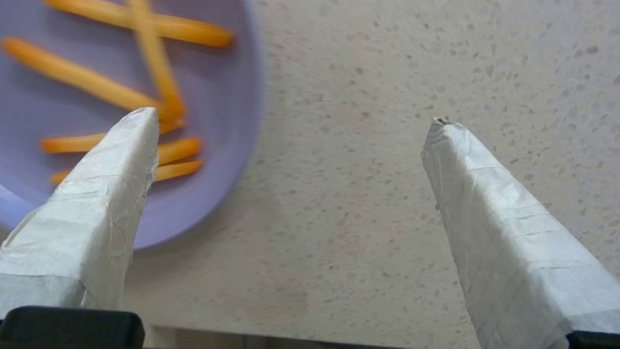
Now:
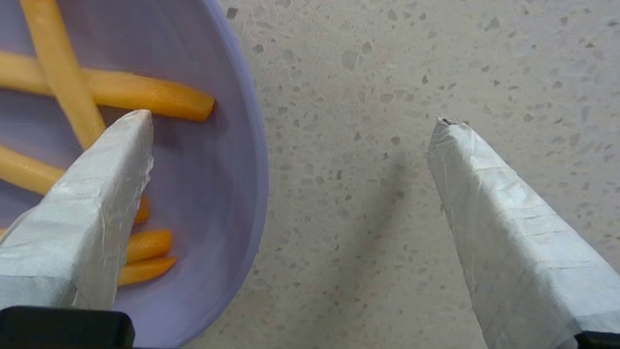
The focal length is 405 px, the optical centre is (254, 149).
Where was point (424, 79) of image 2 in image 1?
[377, 25]
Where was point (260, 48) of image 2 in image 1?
[263, 2]
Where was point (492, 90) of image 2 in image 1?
[426, 33]
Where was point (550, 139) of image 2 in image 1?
[473, 71]
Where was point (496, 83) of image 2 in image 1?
[428, 28]
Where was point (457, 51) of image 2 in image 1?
[398, 5]
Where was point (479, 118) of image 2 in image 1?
[419, 55]
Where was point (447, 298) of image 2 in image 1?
[411, 209]
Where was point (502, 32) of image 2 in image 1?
out of view
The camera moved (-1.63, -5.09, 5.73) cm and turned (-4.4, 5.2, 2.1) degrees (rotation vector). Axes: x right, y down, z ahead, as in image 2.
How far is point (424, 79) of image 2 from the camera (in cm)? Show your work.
Same point in image 1: (377, 25)
Lens distortion: small
Corrected for the turn = (377, 25) rotated by (4.4, -5.2, -2.1) degrees = (335, -10)
Parallax in x = 335 - 424 = -89 px
Pixels from centre = 335 - 254 = 81 px
Depth = (focal length * move right - pixels from centre * move ahead) / parallax = (405 * (-1.63) - 81 * 5.73) / (-89) = (-660.15 - 464.13) / (-89) = -1124.28 / (-89) = 12.6 cm
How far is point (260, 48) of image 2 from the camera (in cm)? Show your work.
Same point in image 1: (263, 2)
Lens distortion: small
Corrected for the turn = (263, 2) rotated by (4.4, -5.2, -2.1) degrees = (220, -34)
Parallax in y = -34 - 48 = -82 px
Pixels from centre = -34 - 149 = -183 px
Depth = (focal length * move down - pixels from centre * move ahead) / parallax = (405 * (-5.09) - (-183) * 5.73) / (-82) = (-2061.45 - (-1048.59)) / (-82) = -1012.86 / (-82) = 12.4 cm
